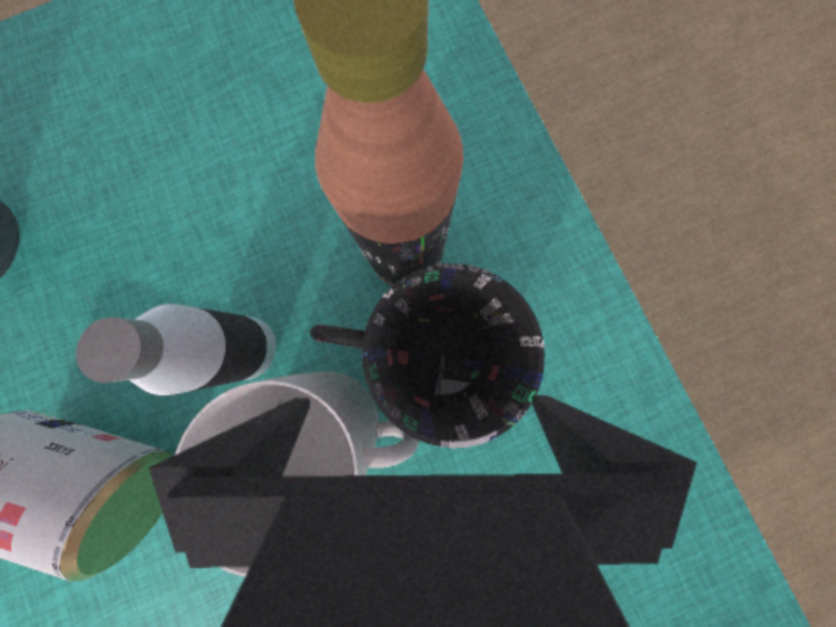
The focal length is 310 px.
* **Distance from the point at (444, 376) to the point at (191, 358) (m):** 0.166
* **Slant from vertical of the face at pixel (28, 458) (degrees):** 40
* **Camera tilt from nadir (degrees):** 6
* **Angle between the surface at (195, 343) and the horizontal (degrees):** 60
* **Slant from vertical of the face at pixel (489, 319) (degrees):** 6
